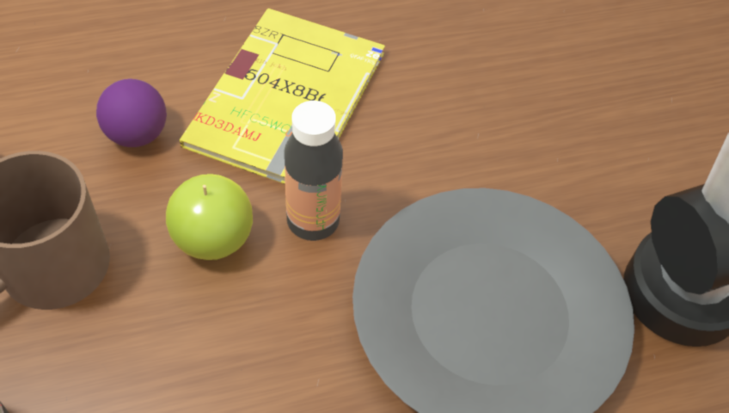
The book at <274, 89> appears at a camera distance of 0.766 m.
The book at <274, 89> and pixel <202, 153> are 0.089 m apart.
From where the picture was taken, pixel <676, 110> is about 0.791 m away.
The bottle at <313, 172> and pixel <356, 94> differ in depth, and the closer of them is the bottle at <313, 172>.
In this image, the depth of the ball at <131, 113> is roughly 0.692 m.
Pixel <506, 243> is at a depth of 0.694 m.
